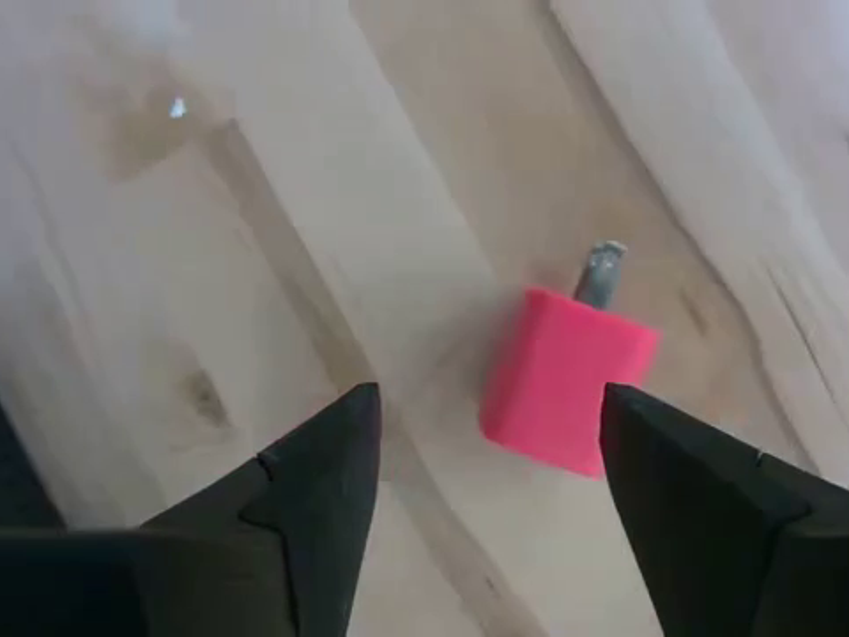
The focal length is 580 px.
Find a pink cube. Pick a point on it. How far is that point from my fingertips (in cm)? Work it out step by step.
Where the fingertips would meet: at (505, 412), depth ≈ 10.9 cm
Pink cube: at (566, 379), depth ≈ 14.6 cm
Ahead = object depth - fingertip depth = 14.6 - 10.9 = 3.7 cm
Right of the fingertips ≈ 1.9 cm
Down from the fingertips ≈ -0.2 cm
Straight-line distance = sqrt(ahead^2 + right^2 + down^2) = sqrt(3.7^2 + 1.9^2 + (-0.2)^2) = 4.2 cm
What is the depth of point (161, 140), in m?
0.166
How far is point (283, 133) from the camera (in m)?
0.165
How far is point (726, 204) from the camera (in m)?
0.163
